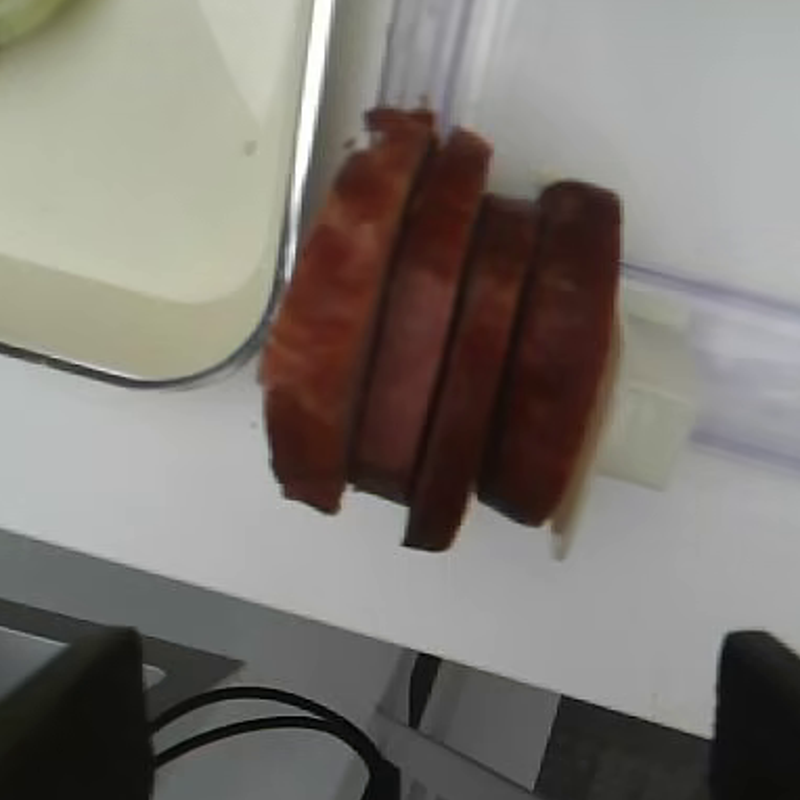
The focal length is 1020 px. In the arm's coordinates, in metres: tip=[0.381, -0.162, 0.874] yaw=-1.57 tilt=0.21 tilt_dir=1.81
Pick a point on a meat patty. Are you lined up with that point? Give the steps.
Meat patty: pixel (313, 369)
Where the gripper would land: (494, 497)
Gap right in the image ~ -0.024 m
Gap up in the image ~ 0.028 m
Image right, in the arm's axes = (cos(yaw), sin(yaw)) = (cos(-1.57), sin(-1.57)) = (0.001, -1.000)
Image up, in the arm's axes = (-sin(yaw), cos(yaw)) = (1.000, 0.001)
Move = gap right * image right + gap up * image up = -0.024 * (0.001, -1.000) + 0.028 * (1.000, 0.001) = (0.028, 0.024) m
Target = tip + move = (0.381, -0.162) + (0.028, 0.024) = (0.409, -0.138) m
Distance to move = sqrt(0.028**2 + 0.024**2) = 0.037 m
Lined up (within 0.02 m)? 0.037 >= 0.02, so no
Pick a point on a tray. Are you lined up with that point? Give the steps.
Tray: pixel (126, 149)
Where the gripper would land: (494, 497)
Gap right in the image ~ -0.084 m
Gap up in the image ~ 0.044 m
Image right, in the arm's axes = (cos(yaw), sin(yaw)) = (cos(-1.57), sin(-1.57)) = (0.001, -1.000)
Image up, in the arm's axes = (-sin(yaw), cos(yaw)) = (1.000, 0.001)
Move = gap right * image right + gap up * image up = -0.084 * (0.001, -1.000) + 0.044 * (1.000, 0.001) = (0.044, 0.084) m
Target = tip + move = (0.381, -0.162) + (0.044, 0.084) = (0.425, -0.078) m
Distance to move = sqrt(0.044**2 + 0.084**2) = 0.095 m
Lined up (within 0.02 m)? 0.095 >= 0.02, so no
